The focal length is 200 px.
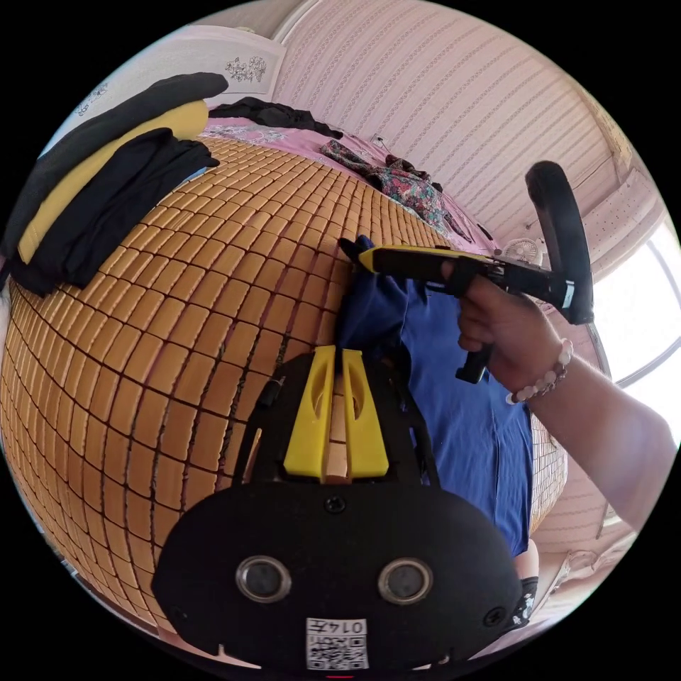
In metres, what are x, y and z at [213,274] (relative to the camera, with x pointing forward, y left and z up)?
(0.143, 0.112, 0.062)

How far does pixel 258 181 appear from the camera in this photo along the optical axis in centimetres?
22.0

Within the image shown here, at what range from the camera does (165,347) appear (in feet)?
0.350

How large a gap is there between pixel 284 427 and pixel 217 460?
7.2 centimetres

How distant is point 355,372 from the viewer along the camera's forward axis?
4.00 inches

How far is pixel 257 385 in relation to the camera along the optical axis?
0.420 ft

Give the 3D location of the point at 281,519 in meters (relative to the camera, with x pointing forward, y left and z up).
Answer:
(0.040, 0.017, -0.046)

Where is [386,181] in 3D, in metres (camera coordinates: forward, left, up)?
(0.361, -0.099, 0.383)

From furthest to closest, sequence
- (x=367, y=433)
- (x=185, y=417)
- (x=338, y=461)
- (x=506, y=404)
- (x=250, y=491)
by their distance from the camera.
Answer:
(x=506, y=404) → (x=338, y=461) → (x=185, y=417) → (x=367, y=433) → (x=250, y=491)

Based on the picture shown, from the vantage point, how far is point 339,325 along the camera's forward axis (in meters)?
0.177

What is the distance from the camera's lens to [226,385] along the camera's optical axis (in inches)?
4.66

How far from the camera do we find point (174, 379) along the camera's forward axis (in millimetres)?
102

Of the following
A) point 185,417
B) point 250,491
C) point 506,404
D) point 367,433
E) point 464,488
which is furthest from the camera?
point 506,404

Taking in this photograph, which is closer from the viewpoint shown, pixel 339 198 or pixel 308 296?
pixel 308 296

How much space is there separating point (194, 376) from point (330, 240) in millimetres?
203

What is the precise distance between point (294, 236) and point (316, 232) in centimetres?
3.3

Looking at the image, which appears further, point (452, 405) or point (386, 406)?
point (452, 405)

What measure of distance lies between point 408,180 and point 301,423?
0.563 m

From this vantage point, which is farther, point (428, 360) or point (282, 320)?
point (428, 360)

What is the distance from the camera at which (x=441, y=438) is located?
182mm

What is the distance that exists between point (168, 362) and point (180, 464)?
0.219 feet

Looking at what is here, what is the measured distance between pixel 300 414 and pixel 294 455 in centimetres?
1.8

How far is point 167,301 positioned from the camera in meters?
0.118
